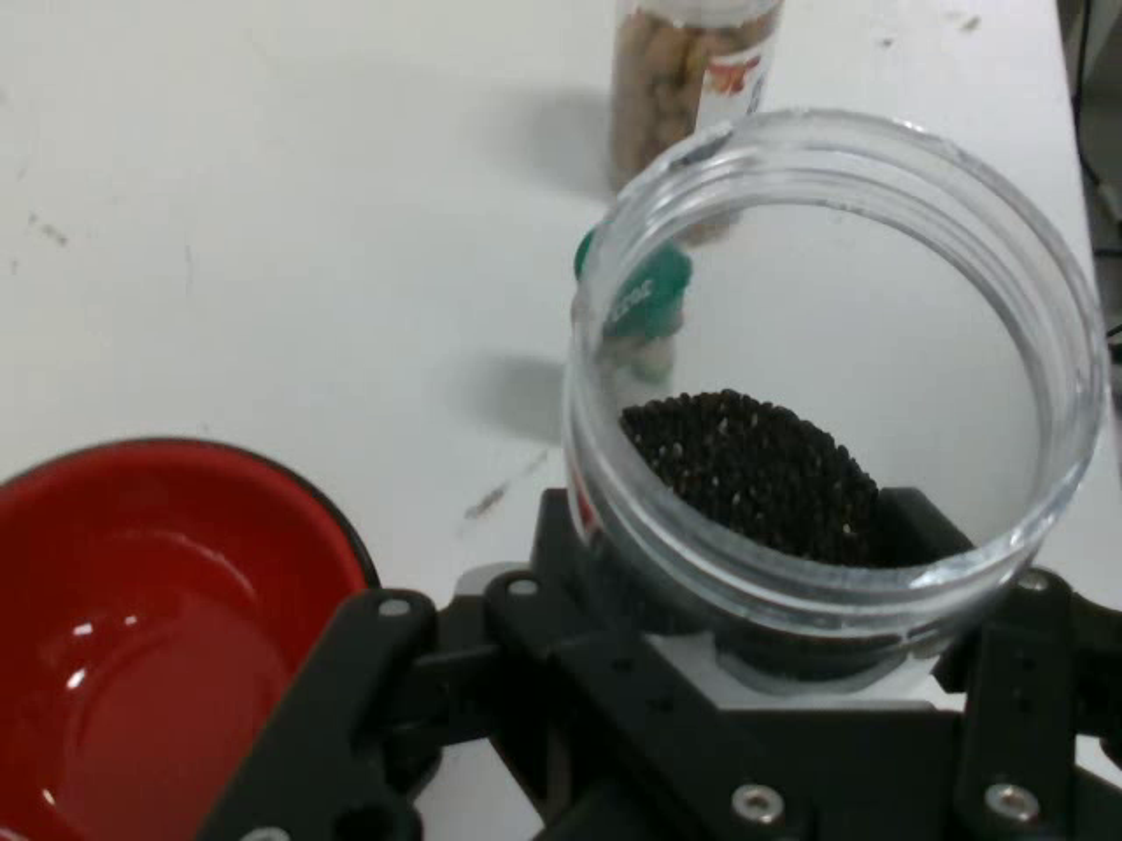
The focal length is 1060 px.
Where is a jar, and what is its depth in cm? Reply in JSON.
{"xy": [691, 56], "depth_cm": 39.3}
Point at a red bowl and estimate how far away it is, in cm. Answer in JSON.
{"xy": [177, 573], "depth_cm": 36.9}
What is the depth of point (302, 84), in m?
0.508
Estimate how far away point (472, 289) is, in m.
0.451
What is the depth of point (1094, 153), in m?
1.236
